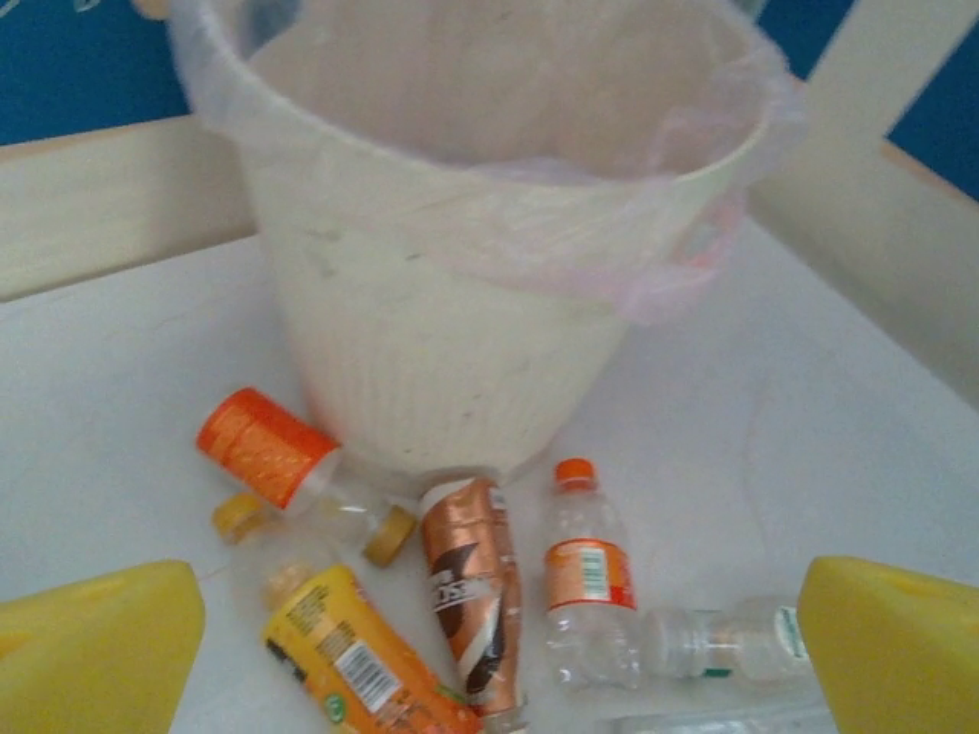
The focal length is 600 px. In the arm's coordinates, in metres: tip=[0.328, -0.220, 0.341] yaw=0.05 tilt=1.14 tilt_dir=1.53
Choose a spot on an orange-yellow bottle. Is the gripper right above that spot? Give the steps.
Orange-yellow bottle: at (369, 681)
Spot straight below the gripper: below the image
Gap right in the image ~ -0.021 m
Gap up in the image ~ 0.039 m
Image right, in the arm's axes = (cos(yaw), sin(yaw)) = (cos(0.05), sin(0.05)) = (0.999, 0.050)
Image up, in the arm's axes = (-sin(yaw), cos(yaw)) = (-0.050, 0.999)
Move = gap right * image right + gap up * image up = -0.021 * (0.999, 0.050) + 0.039 * (-0.050, 0.999) = (-0.023, 0.038) m
Target = tip + move = (0.328, -0.220) + (-0.023, 0.038) = (0.305, -0.182) m
Distance to move = sqrt((-0.023)**2 + 0.038**2) = 0.044 m
Lined up (within 0.02 m)? 0.044 >= 0.02, so no
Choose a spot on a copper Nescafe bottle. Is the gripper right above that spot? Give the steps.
Copper Nescafe bottle: at (467, 542)
Spot straight below the gripper: below the image
Gap right in the image ~ 0.029 m
Gap up in the image ~ 0.118 m
Image right, in the arm's axes = (cos(yaw), sin(yaw)) = (cos(0.05), sin(0.05)) = (0.999, 0.050)
Image up, in the arm's axes = (-sin(yaw), cos(yaw)) = (-0.050, 0.999)
Move = gap right * image right + gap up * image up = 0.029 * (0.999, 0.050) + 0.118 * (-0.050, 0.999) = (0.023, 0.119) m
Target = tip + move = (0.328, -0.220) + (0.023, 0.119) = (0.351, -0.101) m
Distance to move = sqrt(0.023**2 + 0.119**2) = 0.121 m
Lined up (within 0.02 m)? 0.121 >= 0.02, so no
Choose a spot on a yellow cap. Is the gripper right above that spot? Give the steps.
Yellow cap: at (389, 539)
Spot straight below the gripper: below the image
Gap right in the image ~ -0.019 m
Gap up in the image ~ 0.125 m
Image right, in the arm's axes = (cos(yaw), sin(yaw)) = (cos(0.05), sin(0.05)) = (0.999, 0.050)
Image up, in the arm's axes = (-sin(yaw), cos(yaw)) = (-0.050, 0.999)
Move = gap right * image right + gap up * image up = -0.019 * (0.999, 0.050) + 0.125 * (-0.050, 0.999) = (-0.025, 0.124) m
Target = tip + move = (0.328, -0.220) + (-0.025, 0.124) = (0.303, -0.096) m
Distance to move = sqrt((-0.025)**2 + 0.124**2) = 0.126 m
Lined up (within 0.02 m)? 0.126 >= 0.02, so no
